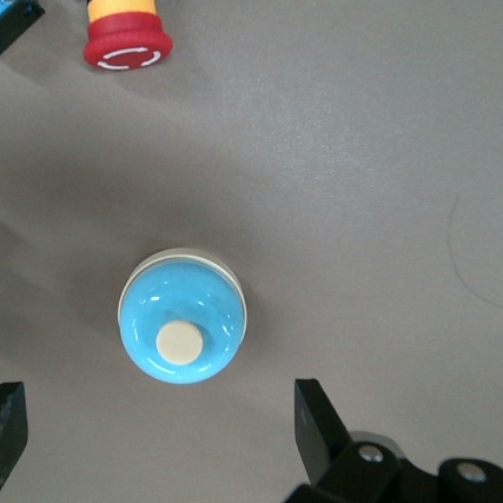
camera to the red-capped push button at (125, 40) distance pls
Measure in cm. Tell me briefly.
In this image, the depth of the red-capped push button at (125, 40) is roughly 18.2 cm.
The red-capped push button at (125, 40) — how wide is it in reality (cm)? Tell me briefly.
The red-capped push button at (125, 40) measures 3.4 cm across.
